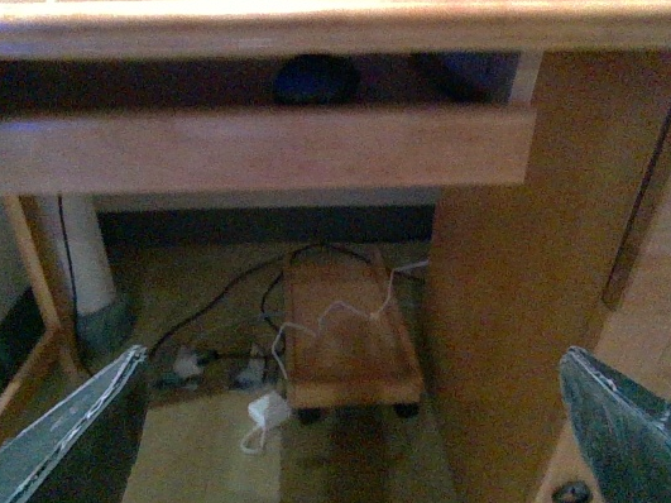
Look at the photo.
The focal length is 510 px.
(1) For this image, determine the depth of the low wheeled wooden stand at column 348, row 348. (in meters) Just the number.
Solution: 0.996
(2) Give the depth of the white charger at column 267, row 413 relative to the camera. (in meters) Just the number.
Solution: 0.972
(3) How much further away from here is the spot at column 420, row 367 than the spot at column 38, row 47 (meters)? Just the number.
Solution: 0.755
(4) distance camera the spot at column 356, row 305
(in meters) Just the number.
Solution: 1.111
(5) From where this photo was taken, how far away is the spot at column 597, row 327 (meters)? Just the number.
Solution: 0.442
